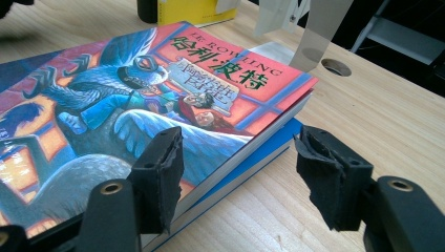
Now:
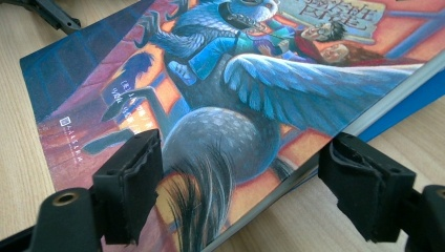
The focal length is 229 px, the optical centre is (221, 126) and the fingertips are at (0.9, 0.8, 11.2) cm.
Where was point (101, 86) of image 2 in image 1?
out of view
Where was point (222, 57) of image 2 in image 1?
[114, 111]
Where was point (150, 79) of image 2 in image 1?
[35, 128]
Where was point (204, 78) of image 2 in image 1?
[94, 128]
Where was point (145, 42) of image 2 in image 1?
[36, 93]
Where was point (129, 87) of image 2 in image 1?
[7, 135]
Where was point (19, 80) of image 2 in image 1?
out of view
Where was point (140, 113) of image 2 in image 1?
[15, 161]
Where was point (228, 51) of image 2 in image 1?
[121, 106]
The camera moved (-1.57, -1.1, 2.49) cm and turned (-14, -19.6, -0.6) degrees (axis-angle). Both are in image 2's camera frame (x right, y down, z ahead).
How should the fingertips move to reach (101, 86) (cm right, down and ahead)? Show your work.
Same point in image 1: out of view, so can't triangulate
Estimated depth ≈ 13.2 cm
Right of the camera = (x - centre x) * depth / focal length = (101 - 221) * 13.2 / 229 = -6.9 cm
Down from the camera = (y - centre y) * depth / focal length = (86 - 126) * 13.2 / 229 = -2.3 cm
From the fingertips = (right, down, depth) - fingertips = (-6.9, -2.3, 13.2) - (0.9, 0.8, 11.2) = (-7.8, -3.1, 2.0) cm
Between the fingers? no
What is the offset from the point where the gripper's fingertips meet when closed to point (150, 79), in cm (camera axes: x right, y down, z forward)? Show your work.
Same point in image 1: (35, 128)
Lens distortion: small, but the shift is too small to rely on once the turn is undone
Estimated depth ≈ 13.0 cm
Right of the camera = (x - centre x) * depth / focal length = (150 - 221) * 13.0 / 229 = -4.0 cm
Down from the camera = (y - centre y) * depth / focal length = (79 - 126) * 13.0 / 229 = -2.7 cm
From the fingertips = (right, down, depth) - fingertips = (-4.0, -2.7, 13.0) - (0.9, 0.8, 11.2) = (-4.9, -3.5, 1.8) cm
Between the fingers? no
